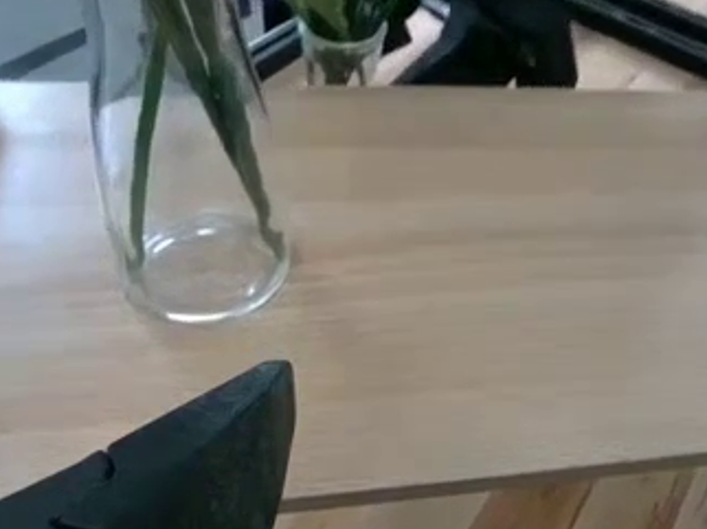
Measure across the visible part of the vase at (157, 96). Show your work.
Actual span ≈ 4.5 cm
Endpoints: (92, 105), (257, 83)
Span in pixels = sqrt((257 - 92)^2 + (105 - 83)^2) = 166 px
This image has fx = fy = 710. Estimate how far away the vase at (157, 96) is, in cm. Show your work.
Distance = focal length * actual span / span in pixels = 710 * 4.5 / 166 = 19.2 cm
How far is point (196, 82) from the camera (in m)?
0.190
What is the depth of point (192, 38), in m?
0.178
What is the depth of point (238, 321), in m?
0.239
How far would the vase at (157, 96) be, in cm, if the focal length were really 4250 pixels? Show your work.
Distance = focal length * actual span / span in pixels = 4250 * 4.5 / 166 = 115.2 cm
